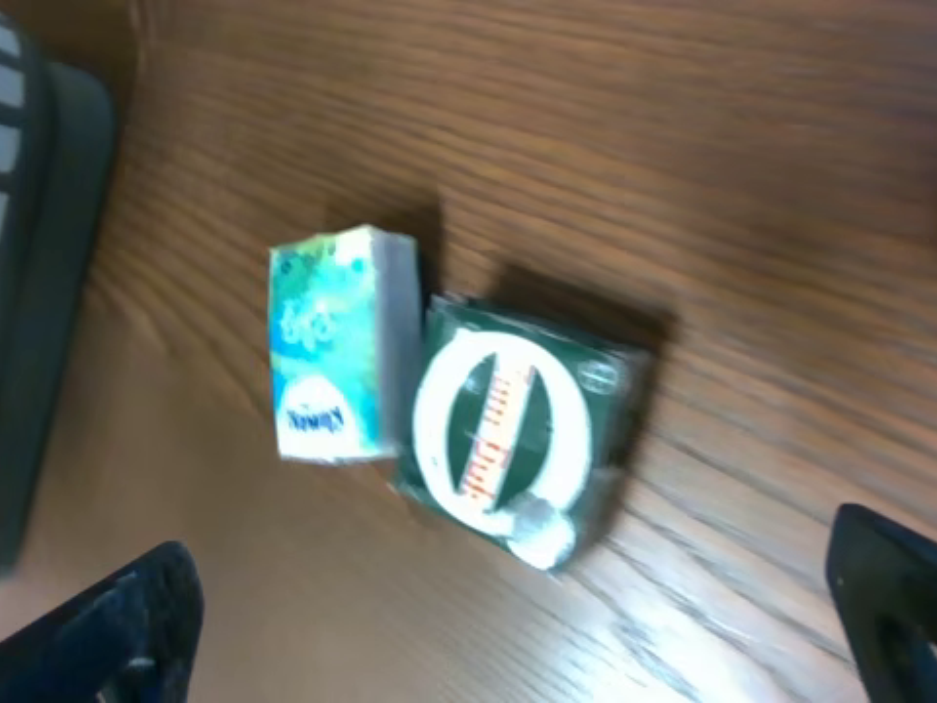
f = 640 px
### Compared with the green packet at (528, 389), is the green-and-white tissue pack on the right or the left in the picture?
Left.

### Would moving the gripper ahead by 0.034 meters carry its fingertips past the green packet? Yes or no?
No.

